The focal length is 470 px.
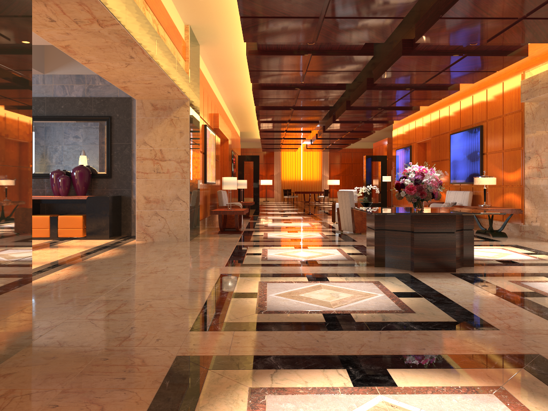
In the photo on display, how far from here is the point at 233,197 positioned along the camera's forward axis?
21.4 m

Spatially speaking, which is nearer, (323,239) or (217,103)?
(323,239)

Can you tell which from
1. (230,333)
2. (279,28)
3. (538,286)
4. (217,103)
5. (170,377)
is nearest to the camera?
(170,377)

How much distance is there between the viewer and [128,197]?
10.2 m

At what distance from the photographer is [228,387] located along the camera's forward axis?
8.25 feet

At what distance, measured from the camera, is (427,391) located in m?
2.46

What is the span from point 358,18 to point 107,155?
6292mm

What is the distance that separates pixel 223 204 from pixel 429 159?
8.53 meters

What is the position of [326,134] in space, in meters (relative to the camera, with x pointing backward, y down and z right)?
(-20.10, -2.22, 2.21)

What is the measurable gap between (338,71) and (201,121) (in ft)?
11.8

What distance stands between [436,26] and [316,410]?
580cm

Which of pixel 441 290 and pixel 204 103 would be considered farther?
pixel 204 103

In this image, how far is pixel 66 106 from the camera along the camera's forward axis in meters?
10.2

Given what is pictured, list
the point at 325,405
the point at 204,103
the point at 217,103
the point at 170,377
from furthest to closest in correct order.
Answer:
the point at 217,103 > the point at 204,103 > the point at 170,377 > the point at 325,405

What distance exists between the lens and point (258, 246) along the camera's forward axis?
8326 mm

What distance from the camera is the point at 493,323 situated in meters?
3.68

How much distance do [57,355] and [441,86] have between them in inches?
398

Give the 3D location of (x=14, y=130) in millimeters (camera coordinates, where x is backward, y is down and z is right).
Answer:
(-2993, -355, -1637)

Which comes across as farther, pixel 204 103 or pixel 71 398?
pixel 204 103

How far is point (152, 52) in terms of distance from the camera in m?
6.21

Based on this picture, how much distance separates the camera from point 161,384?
2548 millimetres

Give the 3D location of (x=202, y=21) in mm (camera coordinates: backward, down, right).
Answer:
(-8937, -3117, -1357)

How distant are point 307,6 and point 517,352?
4.46 m
